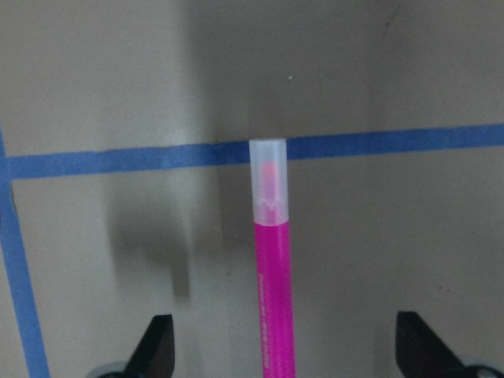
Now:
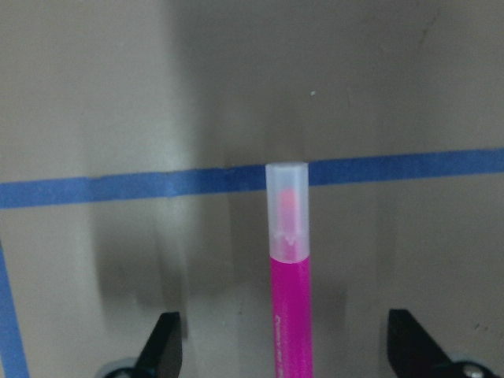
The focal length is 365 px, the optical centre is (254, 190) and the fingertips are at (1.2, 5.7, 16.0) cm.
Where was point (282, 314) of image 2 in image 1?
[264, 272]
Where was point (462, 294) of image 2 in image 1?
[427, 258]
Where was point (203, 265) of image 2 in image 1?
[196, 230]
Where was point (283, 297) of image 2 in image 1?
[266, 257]
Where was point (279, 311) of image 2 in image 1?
[262, 270]
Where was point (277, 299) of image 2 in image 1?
[260, 259]
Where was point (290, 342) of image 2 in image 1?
[271, 299]
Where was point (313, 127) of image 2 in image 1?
[291, 108]
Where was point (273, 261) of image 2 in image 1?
[256, 225]
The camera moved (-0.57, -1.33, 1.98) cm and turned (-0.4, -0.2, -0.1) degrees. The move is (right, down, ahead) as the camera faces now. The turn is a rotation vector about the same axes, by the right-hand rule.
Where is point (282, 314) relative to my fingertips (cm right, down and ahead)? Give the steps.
Match in image 1: (264, 272)
Lens distortion: small
With the camera's turn undone = (264, 272) rotated by (0.4, 0.2, 0.1) degrees = (265, 269)
Parallax in y = 269 - 314 = -45 px
Pixels from centre = 269 - 190 = 79 px
Depth = (focal length · move down - pixels from centre · move ahead) / parallax = (365 · (-1.33) - 79 · 1.98) / (-45) = (-485.45 - 156.42) / (-45) = -641.87 / (-45) = 14.3 cm
Right of the camera = (x - centre x) · depth / focal length = (282 - 254) · 14.3 / 365 = 1.1 cm
Down from the camera = (y - centre y) · depth / focal length = (314 - 190) · 14.3 / 365 = 4.9 cm
From the fingertips = (right, down, depth) - fingertips = (1.1, 4.9, 14.3) - (1.2, 5.7, 16.0) = (-0.1, -0.8, -1.7) cm
Is that point where the fingertips would close? maybe
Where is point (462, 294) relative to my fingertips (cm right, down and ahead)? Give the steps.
Match in image 1: (427, 258)
Lens distortion: small
With the camera's turn undone = (427, 258) rotated by (0.4, 0.2, 0.1) degrees = (428, 256)
Parallax in y = 256 - 294 = -38 px
Pixels from centre = 256 - 190 = 66 px
Depth = (focal length · move down - pixels from centre · move ahead) / parallax = (365 · (-1.33) - 66 · 1.98) / (-38) = (-485.45 - 130.68) / (-38) = -616.13 / (-38) = 16.2 cm
Right of the camera = (x - centre x) · depth / focal length = (462 - 254) · 16.2 / 365 = 9.2 cm
Down from the camera = (y - centre y) · depth / focal length = (294 - 190) · 16.2 / 365 = 4.6 cm
From the fingertips = (right, down, depth) - fingertips = (9.2, 4.6, 16.2) - (1.2, 5.7, 16.0) = (8.0, -1.1, 0.2) cm
Is that point where the fingertips would close? no
